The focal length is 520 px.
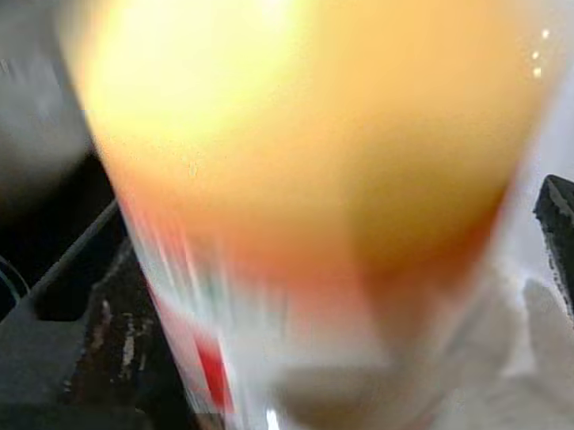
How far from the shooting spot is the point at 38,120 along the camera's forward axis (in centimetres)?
28.6

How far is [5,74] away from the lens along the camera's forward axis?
0.848 feet

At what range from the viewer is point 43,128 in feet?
0.958

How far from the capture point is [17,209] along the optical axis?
0.311 meters

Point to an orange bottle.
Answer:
[313, 105]

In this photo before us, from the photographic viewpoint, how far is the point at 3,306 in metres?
0.296

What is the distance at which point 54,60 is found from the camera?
0.911ft
